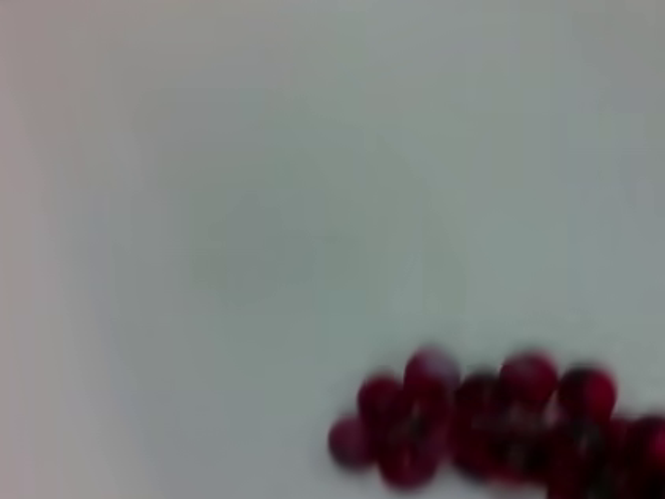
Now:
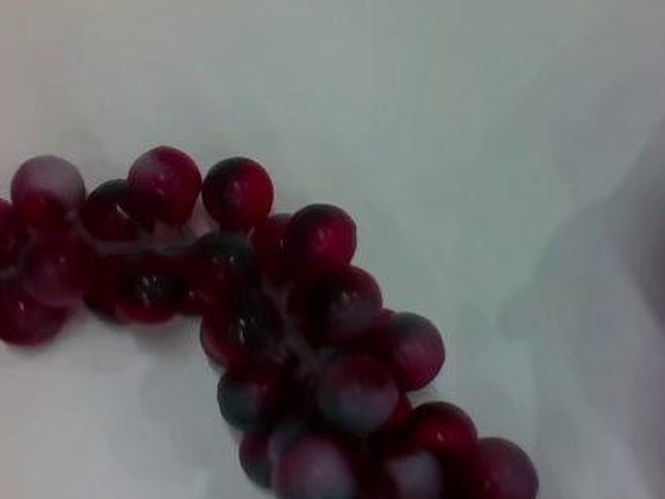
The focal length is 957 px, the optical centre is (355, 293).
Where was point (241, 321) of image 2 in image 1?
[588, 497]
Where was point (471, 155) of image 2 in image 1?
out of view
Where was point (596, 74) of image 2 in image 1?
out of view
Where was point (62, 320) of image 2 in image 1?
[432, 471]
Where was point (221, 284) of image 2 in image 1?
[573, 464]
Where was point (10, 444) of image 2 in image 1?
out of view
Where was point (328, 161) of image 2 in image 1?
[656, 372]
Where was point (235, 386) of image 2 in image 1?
out of view
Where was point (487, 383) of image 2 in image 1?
out of view
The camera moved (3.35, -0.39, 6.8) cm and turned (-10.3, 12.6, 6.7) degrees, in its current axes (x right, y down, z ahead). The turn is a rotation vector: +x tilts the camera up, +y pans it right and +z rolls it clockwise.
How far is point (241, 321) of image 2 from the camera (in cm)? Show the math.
Match in image 1: (588, 497)
Lens distortion: small
Without the rotation = (588, 497) rotated by (10.3, -12.6, -6.7) degrees = (382, 303)
Disparity in x = 382 - 241 = 141 px
Pixels from centre = 382 - 355 = 27 px
Depth = (focal length * move right - pixels from centre * move ahead) / disparity = (957 * 3.35 - 27 * 6.8) / 141 = (3205.95 - 183.6) / 141 = 3022.35 / 141 = 21.4 cm
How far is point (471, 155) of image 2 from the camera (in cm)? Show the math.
Match in image 1: out of view, so can't triangulate
Estimated depth ≈ 26.5 cm
